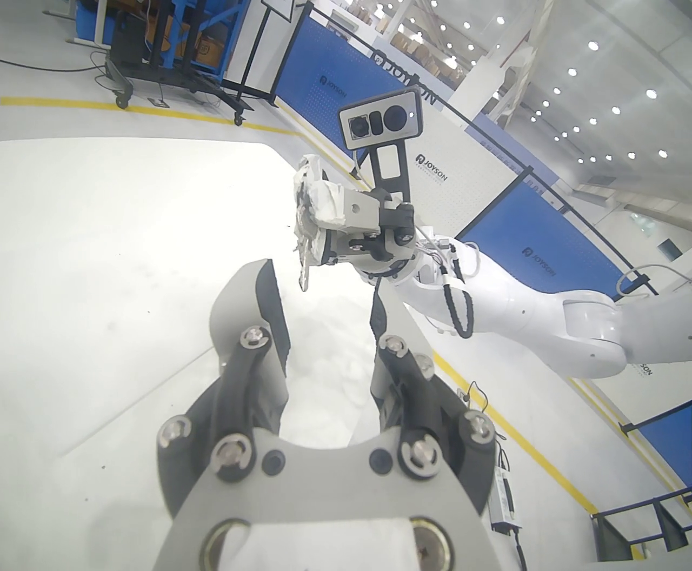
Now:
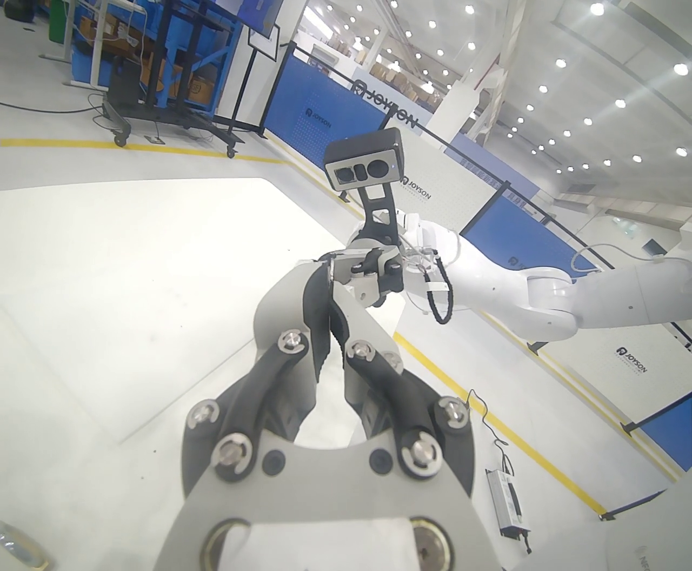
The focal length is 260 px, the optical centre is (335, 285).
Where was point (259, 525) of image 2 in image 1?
on the gripper
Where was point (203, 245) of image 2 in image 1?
[189, 212]
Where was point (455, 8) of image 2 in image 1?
out of view
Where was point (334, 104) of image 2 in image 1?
[351, 73]
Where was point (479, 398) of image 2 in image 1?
[480, 390]
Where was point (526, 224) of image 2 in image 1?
[544, 212]
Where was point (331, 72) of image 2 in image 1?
[350, 38]
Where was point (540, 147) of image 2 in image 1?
[564, 134]
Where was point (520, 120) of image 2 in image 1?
[545, 103]
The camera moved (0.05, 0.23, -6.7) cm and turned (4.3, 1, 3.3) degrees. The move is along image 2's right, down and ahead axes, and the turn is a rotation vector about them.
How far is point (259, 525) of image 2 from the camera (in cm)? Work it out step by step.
Same point in image 1: it moves with the camera, so can't triangulate
Depth by eye ~ 5.0 cm
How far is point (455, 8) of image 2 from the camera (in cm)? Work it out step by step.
Same point in image 1: out of view, so can't triangulate
Depth by eye ~ 388.1 cm
